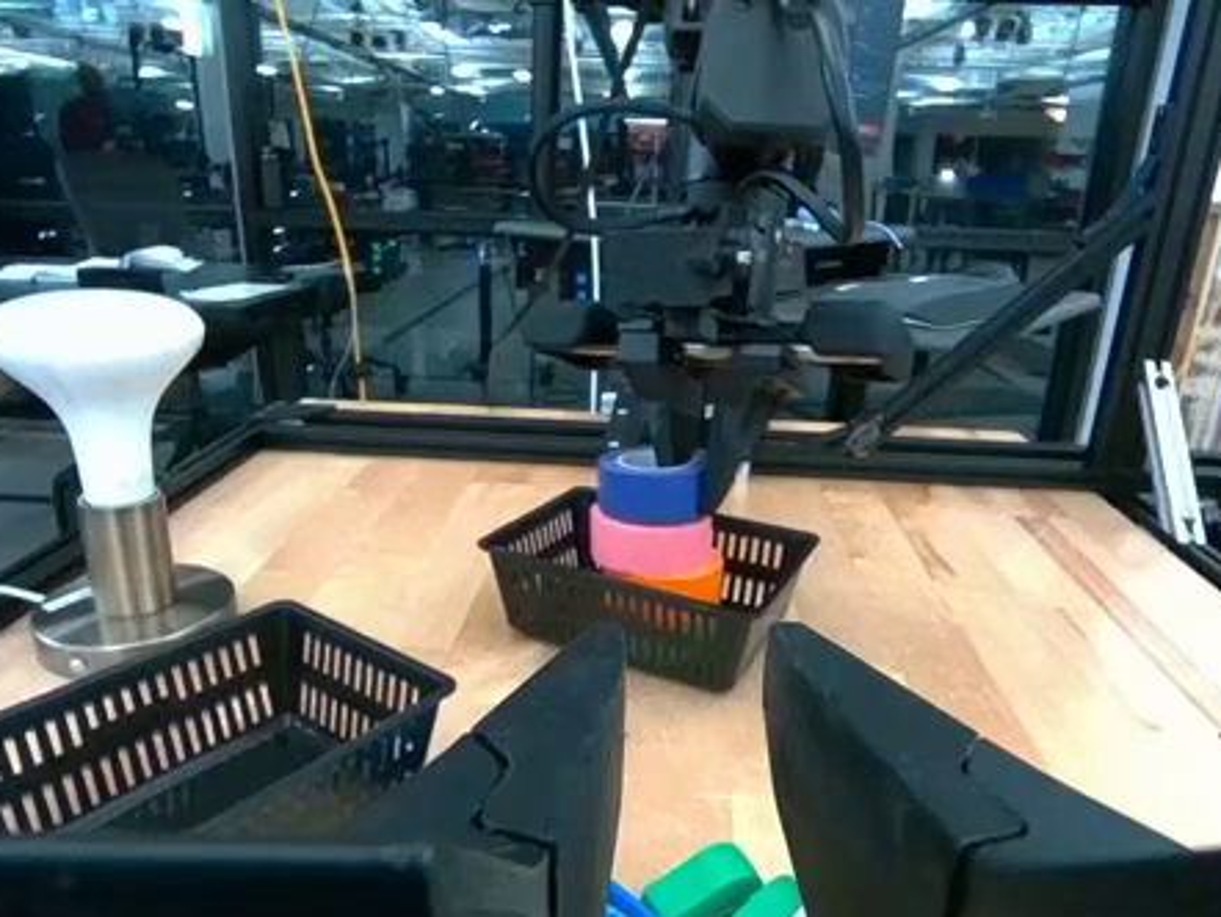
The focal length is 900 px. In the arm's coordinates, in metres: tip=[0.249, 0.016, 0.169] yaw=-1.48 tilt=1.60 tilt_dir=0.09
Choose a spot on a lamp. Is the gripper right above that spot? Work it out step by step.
Lamp: at (92, 346)
Going straight down, the gripper lands: below the picture
Error right in the picture ≈ -0.241 m
Error up in the picture ≈ 0.300 m
Picture right, in the arm's axes = (cos(yaw), sin(yaw)) = (cos(-1.48), sin(-1.48)) = (0.091, -0.996)
Picture up, in the arm's axes = (-sin(yaw), cos(yaw)) = (0.996, 0.091)
Move = error right * picture right + error up * picture up = -0.241 * (0.091, -0.996) + 0.300 * (0.996, 0.091) = (0.277, 0.267) m
Goal = tip + move = (0.249, 0.016) + (0.277, 0.267) = (0.526, 0.283) m
Length of the move = sqrt(0.277^2 + 0.267^2) = 0.385 m
Lined up (within 0.02 m)? 0.385 >= 0.02, so no
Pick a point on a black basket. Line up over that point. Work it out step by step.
Black basket: at (694, 639)
Going straight down, the gripper lands: below the picture
Error right in the picture ≈ 0.038 m
Error up in the picture ≈ 0.292 m
Picture right, in the arm's axes = (cos(yaw), sin(yaw)) = (cos(-1.48), sin(-1.48)) = (0.091, -0.996)
Picture up, in the arm's axes = (-sin(yaw), cos(yaw)) = (0.996, 0.091)
Move = error right * picture right + error up * picture up = 0.038 * (0.091, -0.996) + 0.292 * (0.996, 0.091) = (0.294, -0.011) m
Goal = tip + move = (0.249, 0.016) + (0.294, -0.011) = (0.543, 0.005) m
Length of the move = sqrt(0.294^2 + (-0.011)^2) = 0.294 m
Lined up to begin with (within 0.02 m)? 0.294 >= 0.02, so no
